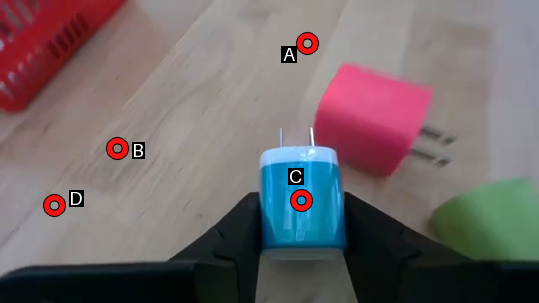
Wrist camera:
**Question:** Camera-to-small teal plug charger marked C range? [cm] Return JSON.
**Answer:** {"estimate_cm": 8.7}

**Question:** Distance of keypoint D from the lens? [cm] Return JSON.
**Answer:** {"estimate_cm": 12.6}

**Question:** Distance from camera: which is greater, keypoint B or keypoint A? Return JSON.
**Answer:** {"estimate": "keypoint A"}

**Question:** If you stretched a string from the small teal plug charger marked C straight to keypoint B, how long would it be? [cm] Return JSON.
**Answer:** {"estimate_cm": 10.5}

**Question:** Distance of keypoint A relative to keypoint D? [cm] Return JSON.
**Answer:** {"estimate_cm": 16.4}

